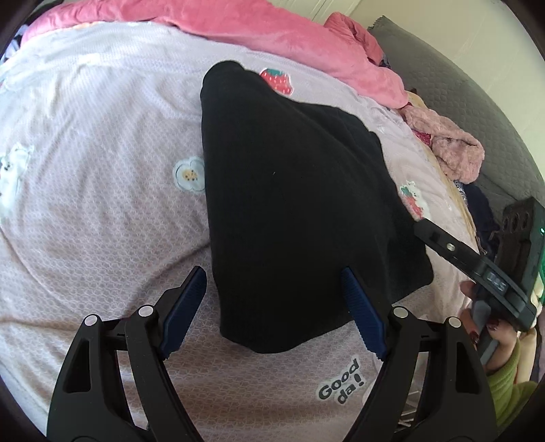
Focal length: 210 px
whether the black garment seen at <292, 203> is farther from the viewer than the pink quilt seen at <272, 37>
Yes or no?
No
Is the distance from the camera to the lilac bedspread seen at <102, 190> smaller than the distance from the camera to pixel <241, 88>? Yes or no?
Yes
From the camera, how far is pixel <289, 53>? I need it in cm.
About 34.6cm
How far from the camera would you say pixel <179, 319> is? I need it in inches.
About 3.0in
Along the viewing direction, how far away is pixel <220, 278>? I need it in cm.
About 11.1cm
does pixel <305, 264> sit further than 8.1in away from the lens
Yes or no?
No
